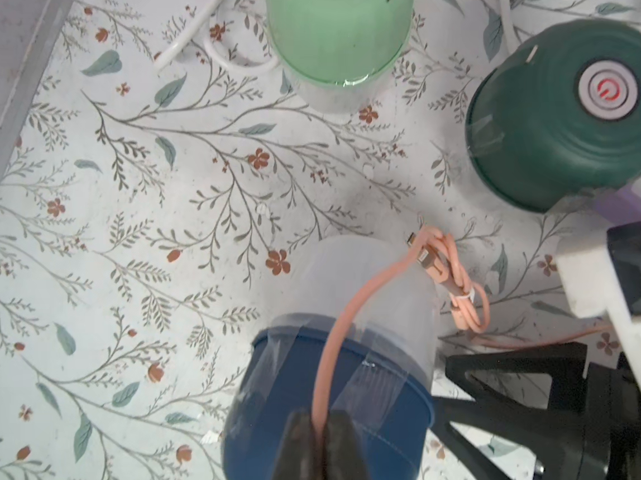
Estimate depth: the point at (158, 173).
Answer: I'd say 0.291 m.
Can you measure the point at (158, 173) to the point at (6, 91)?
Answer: My estimate is 0.188 m.
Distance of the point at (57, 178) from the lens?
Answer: 0.297 m, roughly.
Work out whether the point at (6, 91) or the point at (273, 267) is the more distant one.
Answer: The point at (6, 91) is deeper.
